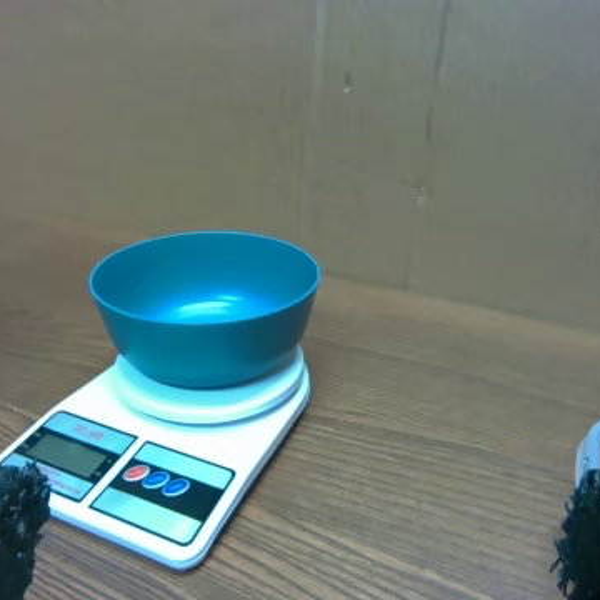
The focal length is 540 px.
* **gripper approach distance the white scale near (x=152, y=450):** 19.9 centimetres
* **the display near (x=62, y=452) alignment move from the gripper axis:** 15.9 centimetres left, then 15.9 centimetres down
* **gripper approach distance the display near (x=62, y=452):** 19.6 centimetres
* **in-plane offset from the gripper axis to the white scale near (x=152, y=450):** 10.3 centimetres left, then 15.9 centimetres down
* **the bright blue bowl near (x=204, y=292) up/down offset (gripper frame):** 12.3 centimetres down
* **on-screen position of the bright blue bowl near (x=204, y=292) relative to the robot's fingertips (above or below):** above
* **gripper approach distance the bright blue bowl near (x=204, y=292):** 36.4 centimetres
